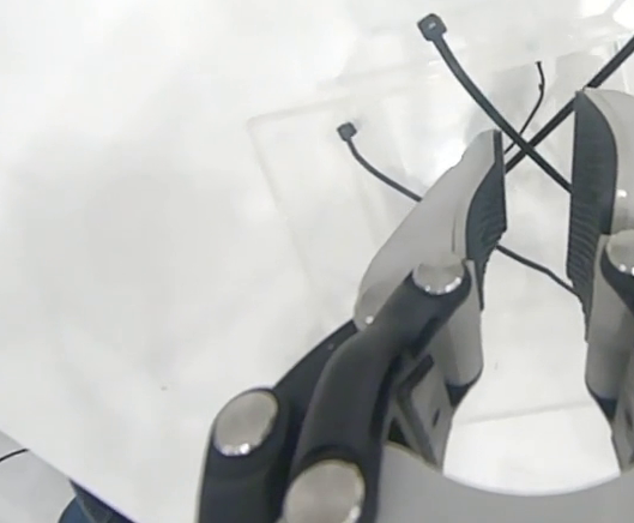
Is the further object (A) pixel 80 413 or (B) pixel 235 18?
(A) pixel 80 413

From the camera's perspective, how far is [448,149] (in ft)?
0.52

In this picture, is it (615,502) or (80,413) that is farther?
(80,413)

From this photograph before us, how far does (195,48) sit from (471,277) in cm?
12.8

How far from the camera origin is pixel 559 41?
130 mm

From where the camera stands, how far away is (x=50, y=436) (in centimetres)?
28.0

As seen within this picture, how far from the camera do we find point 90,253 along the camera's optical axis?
0.23 m

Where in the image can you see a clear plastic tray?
[319, 137]

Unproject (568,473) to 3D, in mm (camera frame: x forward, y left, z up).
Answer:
(198, -90, -78)

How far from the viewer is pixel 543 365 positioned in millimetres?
181

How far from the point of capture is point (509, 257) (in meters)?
0.17

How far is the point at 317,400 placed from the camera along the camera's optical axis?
8.1 cm

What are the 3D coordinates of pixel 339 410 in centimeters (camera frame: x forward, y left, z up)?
(7.7, -0.4, -1.8)

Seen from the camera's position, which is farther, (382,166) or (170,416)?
(170,416)

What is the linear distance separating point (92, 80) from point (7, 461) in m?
1.51

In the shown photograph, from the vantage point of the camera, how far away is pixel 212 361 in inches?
9.20

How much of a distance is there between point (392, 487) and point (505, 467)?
0.16 meters

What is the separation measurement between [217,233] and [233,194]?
0.02 metres
